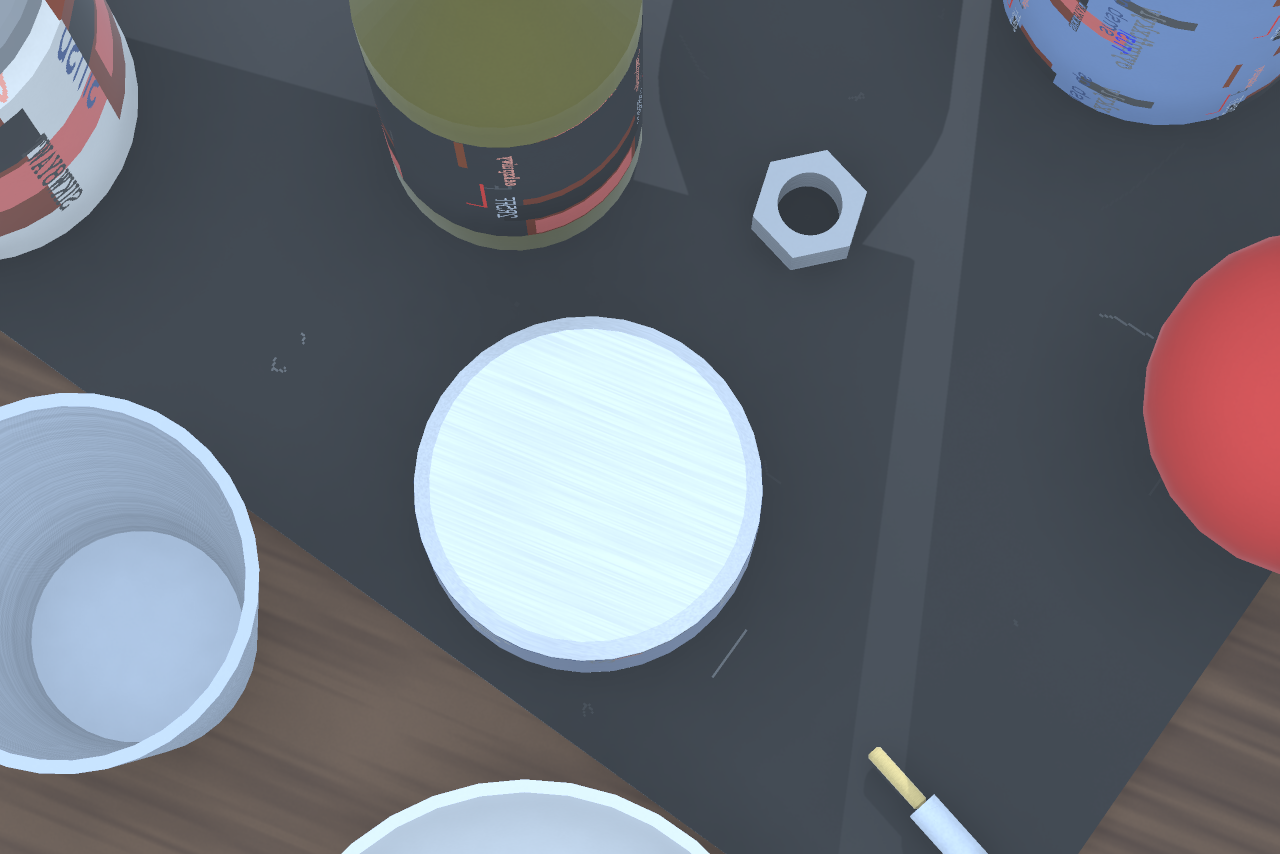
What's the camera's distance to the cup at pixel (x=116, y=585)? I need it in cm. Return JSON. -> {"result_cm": 80.0}
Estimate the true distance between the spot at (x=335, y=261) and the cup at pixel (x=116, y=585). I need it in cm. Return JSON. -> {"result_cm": 10.0}
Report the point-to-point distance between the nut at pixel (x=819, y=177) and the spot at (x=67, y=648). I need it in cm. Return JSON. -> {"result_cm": 22.4}
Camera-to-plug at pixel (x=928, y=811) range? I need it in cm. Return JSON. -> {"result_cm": 78.3}
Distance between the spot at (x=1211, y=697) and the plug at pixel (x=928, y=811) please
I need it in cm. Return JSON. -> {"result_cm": 7.9}
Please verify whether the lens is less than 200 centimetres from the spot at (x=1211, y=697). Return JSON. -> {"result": true}
